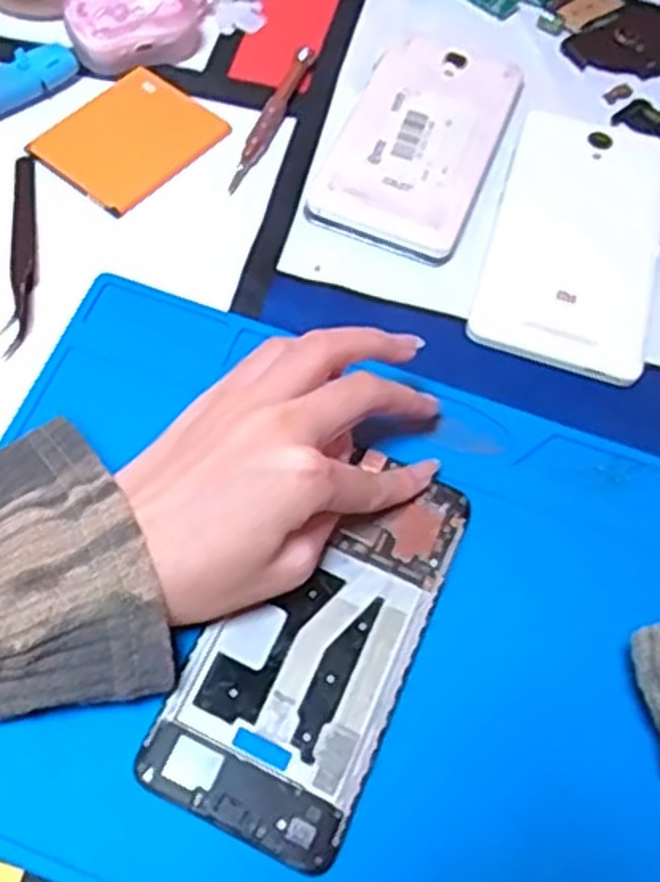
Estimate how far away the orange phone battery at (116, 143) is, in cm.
45.3
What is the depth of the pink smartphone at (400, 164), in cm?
45.7
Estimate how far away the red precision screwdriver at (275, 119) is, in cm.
46.3
